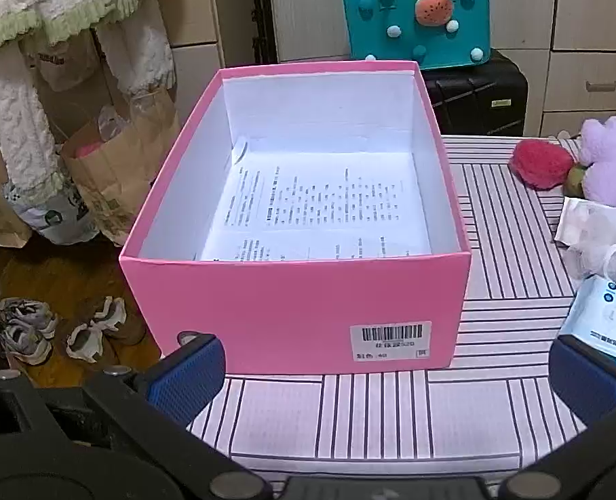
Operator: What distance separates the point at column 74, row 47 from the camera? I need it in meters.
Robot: 1.204 m from the camera.
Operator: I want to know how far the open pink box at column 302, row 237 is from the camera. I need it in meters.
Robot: Close to 0.451 m.
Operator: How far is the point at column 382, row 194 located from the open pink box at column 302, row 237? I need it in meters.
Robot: approx 0.095 m
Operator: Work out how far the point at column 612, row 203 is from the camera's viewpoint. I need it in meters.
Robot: Depth: 0.393 m.
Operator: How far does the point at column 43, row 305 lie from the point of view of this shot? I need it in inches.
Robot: Looks like 50.3 in.
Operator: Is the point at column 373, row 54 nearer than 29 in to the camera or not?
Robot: no
